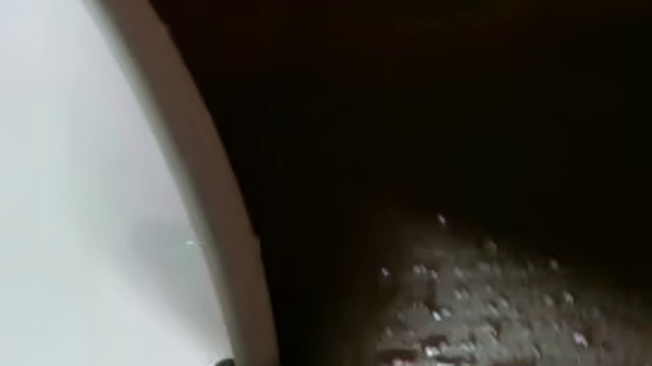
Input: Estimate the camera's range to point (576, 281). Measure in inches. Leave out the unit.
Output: 4.6
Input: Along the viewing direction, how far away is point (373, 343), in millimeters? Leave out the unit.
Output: 129
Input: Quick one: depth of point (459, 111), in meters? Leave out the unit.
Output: 0.117
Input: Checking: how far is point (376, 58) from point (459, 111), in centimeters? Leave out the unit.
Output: 1.5
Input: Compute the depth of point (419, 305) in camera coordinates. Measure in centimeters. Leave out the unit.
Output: 12.5
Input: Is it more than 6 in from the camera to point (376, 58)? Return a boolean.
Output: false
